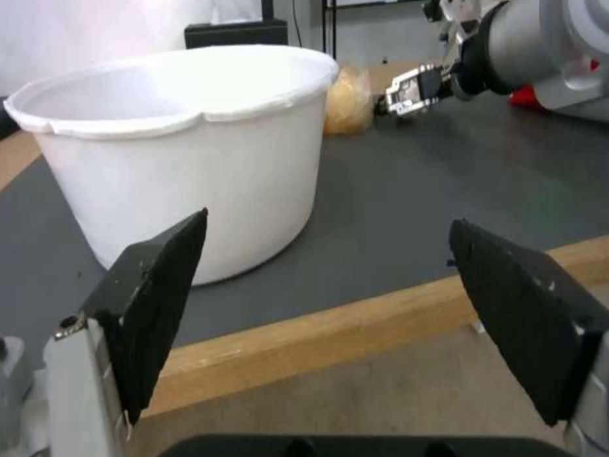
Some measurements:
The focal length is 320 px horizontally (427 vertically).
Please estimate how far the spot at (92, 399) lies from the bowl at (179, 157). Report lengths in millimeters. Reply in plain English. Answer: The spot at (92, 399) and the bowl at (179, 157) sit about 118 mm from each other.
Based on this photo, what's the distance between the spot at (358, 32) and the spot at (29, 250) (millimeters)? Reply in plain English. Answer: The distance of the spot at (358, 32) from the spot at (29, 250) is about 3050 mm.
Check which of the bowl at (179, 157) and the spot at (358, 32) is farther from the camera. Reply in plain English. Answer: Of the bowl at (179, 157) and the spot at (358, 32), the more distant from the viewpoint is the spot at (358, 32).
What depth would a depth sensor at the camera report for the spot at (313, 40) (millimeters)? Reply in plain English. Answer: The depth of the spot at (313, 40) is 2747 mm.
What distance is the spot at (29, 250) from the camera at (millimeters)? Reply in plain English. Answer: The camera depth at the spot at (29, 250) is 249 mm.
From the camera, how far is the spot at (403, 16) (millimeters)? Reply in plain English. Answer: From the viewpoint of this photo, the spot at (403, 16) is 2929 mm away.
